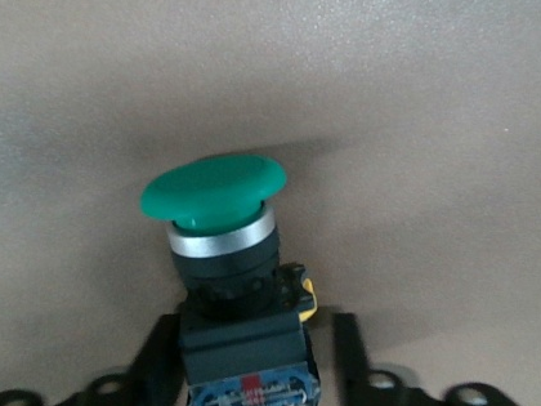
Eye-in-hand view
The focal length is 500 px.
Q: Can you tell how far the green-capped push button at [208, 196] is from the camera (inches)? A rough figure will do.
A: About 5 in.
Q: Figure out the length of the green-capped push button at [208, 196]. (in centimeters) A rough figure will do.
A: Roughly 4 cm.
